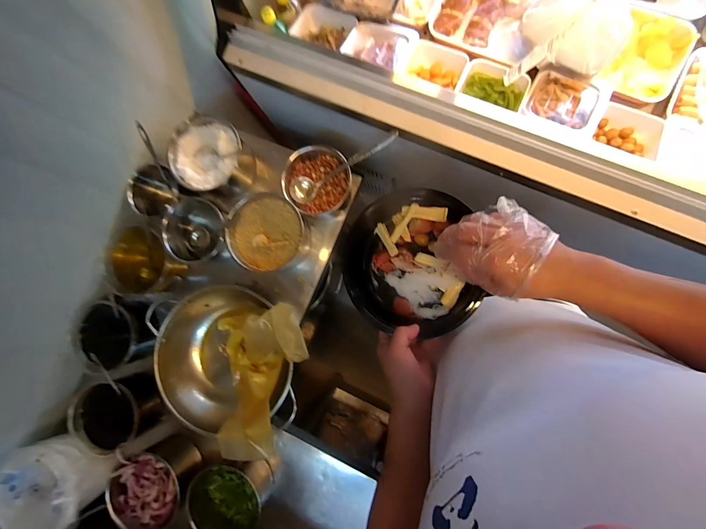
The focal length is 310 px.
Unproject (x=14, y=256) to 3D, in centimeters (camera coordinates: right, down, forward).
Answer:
(-75.4, -1.9, 70.0)

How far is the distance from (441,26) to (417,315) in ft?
2.66

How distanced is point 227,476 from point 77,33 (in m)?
0.98

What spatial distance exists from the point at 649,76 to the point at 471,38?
1.459 ft

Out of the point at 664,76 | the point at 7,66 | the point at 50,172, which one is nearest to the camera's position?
the point at 7,66

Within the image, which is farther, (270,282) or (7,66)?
(270,282)

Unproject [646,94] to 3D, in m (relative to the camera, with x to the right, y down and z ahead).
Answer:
(0.724, -0.421, 0.776)

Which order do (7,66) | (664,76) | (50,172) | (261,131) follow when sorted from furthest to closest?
1. (261,131)
2. (664,76)
3. (50,172)
4. (7,66)

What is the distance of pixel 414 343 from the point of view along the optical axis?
535 millimetres

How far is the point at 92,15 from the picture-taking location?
1.940 feet

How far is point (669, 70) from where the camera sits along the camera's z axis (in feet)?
2.52

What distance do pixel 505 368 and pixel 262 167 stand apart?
0.74 m

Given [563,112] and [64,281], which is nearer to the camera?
[563,112]

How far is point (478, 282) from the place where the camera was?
413mm

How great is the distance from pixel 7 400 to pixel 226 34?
3.262 ft

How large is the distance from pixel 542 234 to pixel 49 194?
0.99 meters

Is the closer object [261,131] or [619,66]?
[619,66]

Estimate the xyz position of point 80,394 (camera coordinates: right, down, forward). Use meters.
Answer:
(-0.683, 0.326, 0.788)

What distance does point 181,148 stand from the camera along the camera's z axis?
0.78 meters

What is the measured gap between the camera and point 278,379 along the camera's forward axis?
2.427 feet

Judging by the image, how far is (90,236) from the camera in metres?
0.86

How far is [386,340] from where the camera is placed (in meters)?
0.49

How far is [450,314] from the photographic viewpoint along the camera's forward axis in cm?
50.8
